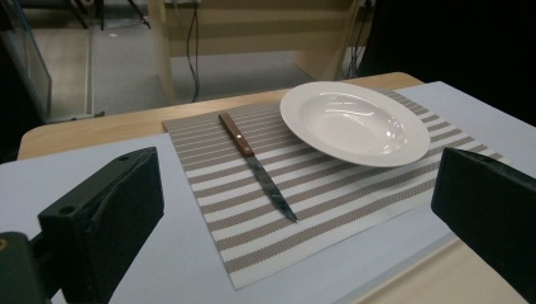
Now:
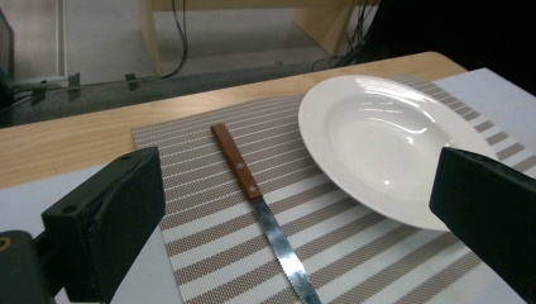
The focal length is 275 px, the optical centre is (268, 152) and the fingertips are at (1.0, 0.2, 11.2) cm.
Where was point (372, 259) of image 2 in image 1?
[332, 190]
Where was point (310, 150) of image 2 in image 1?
[289, 126]
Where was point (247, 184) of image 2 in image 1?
[243, 147]
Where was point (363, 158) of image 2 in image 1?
[330, 135]
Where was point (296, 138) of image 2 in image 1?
[281, 124]
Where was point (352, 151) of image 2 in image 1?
[321, 130]
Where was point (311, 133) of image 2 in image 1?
[290, 117]
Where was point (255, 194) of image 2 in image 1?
[249, 151]
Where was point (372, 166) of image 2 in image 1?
[337, 139]
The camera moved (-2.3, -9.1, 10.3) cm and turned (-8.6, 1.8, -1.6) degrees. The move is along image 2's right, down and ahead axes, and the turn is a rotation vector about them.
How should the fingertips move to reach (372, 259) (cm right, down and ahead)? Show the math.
Same point in image 1: (332, 190)
Lens distortion: small
Corrected for the turn = (332, 190) rotated by (8.6, -1.8, 1.6) degrees = (322, 150)
Shift in y = 150 - 259 = -109 px
Pixels from centre = 150 - 152 = -2 px
Depth = (focal length × move down - pixels from centre × move ahead) / shift = (275 × (-9.1) - (-2) × 10.3) / (-109) = (-2502.5 - (-20.6)) / (-109) = -2481.9 / (-109) = 22.8 cm
Right of the camera = (x - centre x) × depth / focal length = (372 - 268) × 22.8 / 275 = 8.6 cm
Down from the camera = (y - centre y) × depth / focal length = (259 - 152) × 22.8 / 275 = 8.9 cm
Offset = (right, down, depth) - fingertips = (8.6, 8.9, 22.8) - (1.0, 0.2, 11.2) = (7.6, 8.7, 11.6) cm
Between the fingers? no
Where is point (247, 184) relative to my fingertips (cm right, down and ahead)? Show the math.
Same point in image 1: (243, 147)
Lens distortion: small
Corrected for the turn = (243, 147) rotated by (8.6, -1.8, 1.6) degrees = (235, 104)
Shift in y = 104 - 184 = -80 px
Pixels from centre = 104 - 152 = -48 px
Depth = (focal length × move down - pixels from centre × move ahead) / shift = (275 × (-9.1) - (-48) × 10.3) / (-80) = (-2502.5 - (-494.4)) / (-80) = -2008.1 / (-80) = 25.1 cm
Right of the camera = (x - centre x) × depth / focal length = (247 - 268) × 25.1 / 275 = -1.9 cm
Down from the camera = (y - centre y) × depth / focal length = (184 - 152) × 25.1 / 275 = 2.9 cm
Offset = (right, down, depth) - fingertips = (-1.9, 2.9, 25.1) - (1.0, 0.2, 11.2) = (-2.9, 2.7, 13.9) cm
Between the fingers? no
